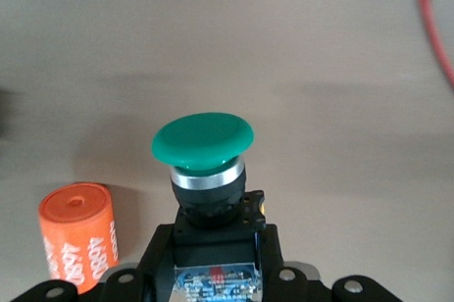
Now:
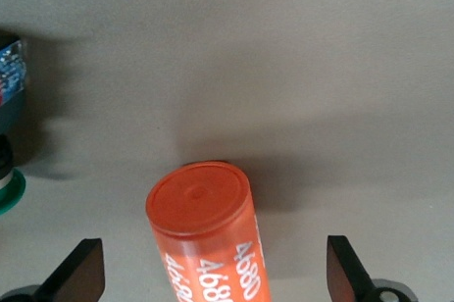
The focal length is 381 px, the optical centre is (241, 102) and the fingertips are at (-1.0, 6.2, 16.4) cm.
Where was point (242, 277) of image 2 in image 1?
[92, 261]
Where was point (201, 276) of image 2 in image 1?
[64, 255]
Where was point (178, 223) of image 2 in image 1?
[57, 219]
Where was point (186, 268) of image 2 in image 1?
[56, 249]
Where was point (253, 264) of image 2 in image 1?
[103, 254]
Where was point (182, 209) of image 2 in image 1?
[62, 211]
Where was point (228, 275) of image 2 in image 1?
[82, 257]
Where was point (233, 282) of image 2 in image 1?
[85, 263]
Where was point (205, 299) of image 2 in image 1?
[65, 272]
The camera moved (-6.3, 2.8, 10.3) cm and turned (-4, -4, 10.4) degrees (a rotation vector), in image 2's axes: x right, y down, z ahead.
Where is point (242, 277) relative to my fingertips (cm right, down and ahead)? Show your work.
Match in image 1: (92, 261)
Lens distortion: small
Without the rotation = (92, 261) rotated by (4, 4, -10.4) degrees = (152, 248)
Disparity in x = 152 − 242 = -90 px
Pixels from centre = 152 − 241 = -89 px
Depth = (focal length × move right − pixels from centre × move ahead) ÷ disparity = (381 × (-6.3) − (-89) × 10.3) ÷ (-90) = (-2400.3 − (-916.7)) ÷ (-90) = -1483.6 ÷ (-90) = 16.5 cm
Right of the camera = (x − centre x) × depth ÷ focal length = (242 − 241) × 16.5 ÷ 381 = 0.0 cm
Down from the camera = (y − centre y) × depth ÷ focal length = (277 − 102) × 16.5 ÷ 381 = 7.6 cm
Offset = (right, down, depth) − fingertips = (0.0, 7.6, 16.5) − (-1.0, 6.2, 16.4) = (1.0, 1.4, 0.1) cm
Would closing now pinch that exact spot? maybe
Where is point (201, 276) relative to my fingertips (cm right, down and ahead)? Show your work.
Match in image 1: (64, 255)
Lens distortion: small
Without the rotation = (64, 255) rotated by (4, 4, -10.4) degrees = (126, 247)
Disparity in x = 126 − 201 = -75 px
Pixels from centre = 126 − 241 = -115 px
Depth = (focal length × move right − pixels from centre × move ahead) ÷ disparity = (381 × (-6.3) − (-115) × 10.3) ÷ (-75) = (-2400.3 − (-1184.5)) ÷ (-75) = -1215.8 ÷ (-75) = 16.2 cm
Right of the camera = (x − centre x) × depth ÷ focal length = (201 − 241) × 16.2 ÷ 381 = -1.7 cm
Down from the camera = (y − centre y) × depth ÷ focal length = (276 − 102) × 16.2 ÷ 381 = 7.4 cm
Offset = (right, down, depth) − fingertips = (-1.7, 7.4, 16.2) − (-1.0, 6.2, 16.4) = (-0.7, 1.2, -0.2) cm
Would closing now pinch that exact spot? maybe
